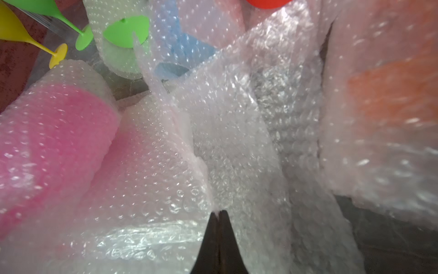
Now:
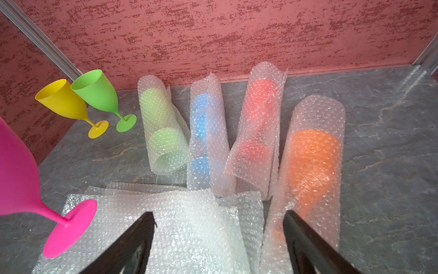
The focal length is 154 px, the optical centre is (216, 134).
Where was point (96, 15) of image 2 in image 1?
out of view
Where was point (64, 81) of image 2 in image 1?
out of view
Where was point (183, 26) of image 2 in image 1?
out of view
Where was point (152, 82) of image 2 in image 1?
out of view
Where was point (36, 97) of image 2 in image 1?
out of view
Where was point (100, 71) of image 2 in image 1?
out of view
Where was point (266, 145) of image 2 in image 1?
out of view
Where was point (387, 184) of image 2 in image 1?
out of view
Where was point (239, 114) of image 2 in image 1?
out of view
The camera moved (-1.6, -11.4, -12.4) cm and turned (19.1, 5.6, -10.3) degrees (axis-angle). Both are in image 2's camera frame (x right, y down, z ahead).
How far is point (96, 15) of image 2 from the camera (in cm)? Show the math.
Same point in image 1: out of view, so can't triangulate
Estimated depth: about 46.8 cm
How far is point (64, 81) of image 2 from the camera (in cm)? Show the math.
Same point in image 1: out of view, so can't triangulate
Estimated depth: about 44.2 cm
